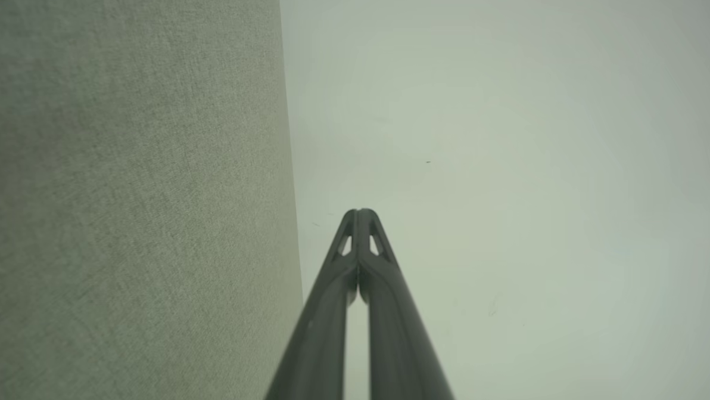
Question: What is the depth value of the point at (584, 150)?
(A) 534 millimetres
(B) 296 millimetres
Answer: (A)

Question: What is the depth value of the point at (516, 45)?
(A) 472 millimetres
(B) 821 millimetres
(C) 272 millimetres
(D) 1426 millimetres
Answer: (A)

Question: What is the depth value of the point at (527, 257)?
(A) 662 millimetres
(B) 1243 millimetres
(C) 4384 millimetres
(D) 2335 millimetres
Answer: (A)

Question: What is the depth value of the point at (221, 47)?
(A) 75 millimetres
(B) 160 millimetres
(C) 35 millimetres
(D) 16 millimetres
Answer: (B)

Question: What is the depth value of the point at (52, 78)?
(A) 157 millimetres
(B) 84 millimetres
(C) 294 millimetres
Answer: (B)

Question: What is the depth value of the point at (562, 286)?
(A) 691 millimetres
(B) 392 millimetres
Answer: (A)

